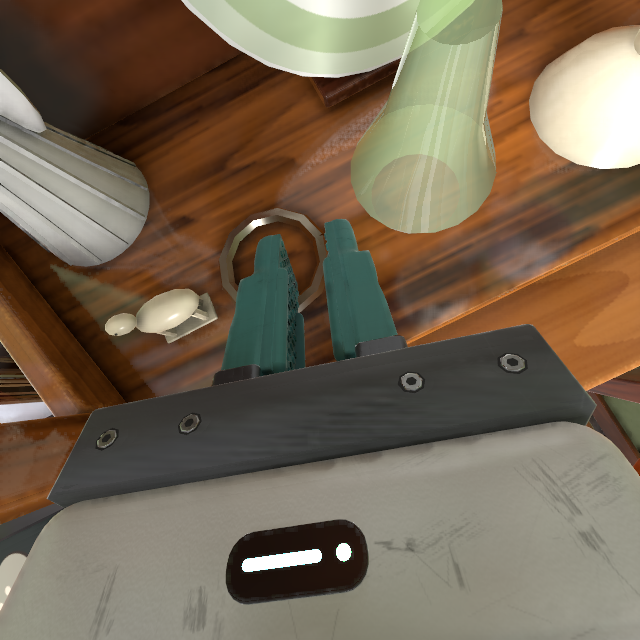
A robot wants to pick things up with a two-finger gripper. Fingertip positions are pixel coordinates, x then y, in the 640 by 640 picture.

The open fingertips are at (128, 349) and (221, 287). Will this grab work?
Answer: Yes

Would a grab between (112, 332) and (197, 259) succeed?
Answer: No

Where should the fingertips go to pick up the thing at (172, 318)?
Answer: [[162, 290], [188, 350]]

